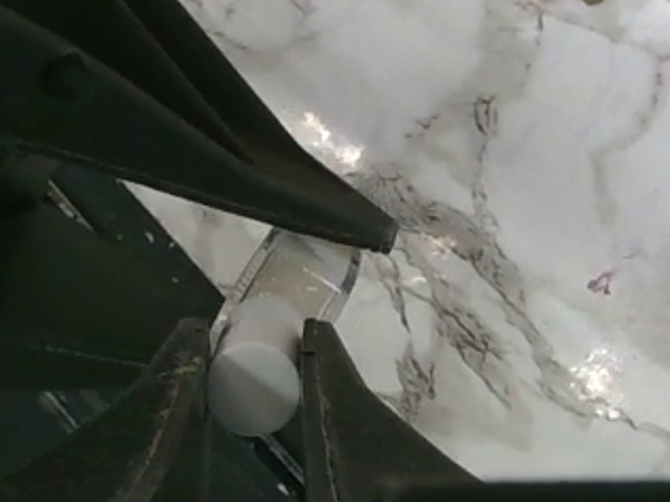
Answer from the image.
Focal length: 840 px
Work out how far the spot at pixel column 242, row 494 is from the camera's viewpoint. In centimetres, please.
approximately 34.5 centimetres

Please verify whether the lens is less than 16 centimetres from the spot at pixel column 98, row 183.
nope

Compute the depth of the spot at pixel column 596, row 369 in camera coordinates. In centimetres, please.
approximately 28.5 centimetres

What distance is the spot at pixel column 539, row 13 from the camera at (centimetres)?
approximately 27.8 centimetres

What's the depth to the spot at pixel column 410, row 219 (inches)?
approximately 12.0 inches

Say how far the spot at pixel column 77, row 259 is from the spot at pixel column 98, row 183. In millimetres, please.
approximately 174 millimetres

